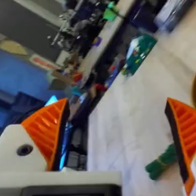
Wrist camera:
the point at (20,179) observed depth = 10 centimetres
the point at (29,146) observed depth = 13 centimetres
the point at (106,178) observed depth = 10 centimetres
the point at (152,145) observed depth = 46 centimetres
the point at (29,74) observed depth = 334 centimetres
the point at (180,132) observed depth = 13 centimetres
